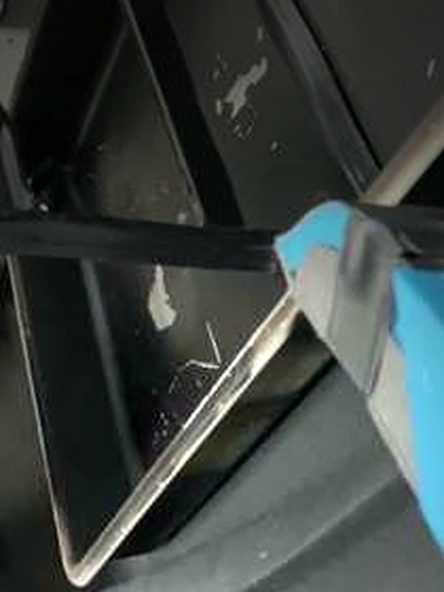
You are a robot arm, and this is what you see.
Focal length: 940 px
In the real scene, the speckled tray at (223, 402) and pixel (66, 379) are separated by 18.6 cm, point to point.
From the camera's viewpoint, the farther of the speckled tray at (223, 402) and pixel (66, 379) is pixel (66, 379).
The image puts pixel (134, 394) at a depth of 48.7 cm.
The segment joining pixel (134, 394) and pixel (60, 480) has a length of 5.9 cm.
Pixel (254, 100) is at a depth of 38.9 cm.
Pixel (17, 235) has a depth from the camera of 24.2 cm.
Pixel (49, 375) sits 49.8 cm from the camera.
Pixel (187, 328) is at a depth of 43.8 cm.
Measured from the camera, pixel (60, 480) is 46.3 cm away.
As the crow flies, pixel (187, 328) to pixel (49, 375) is 10.0 cm.
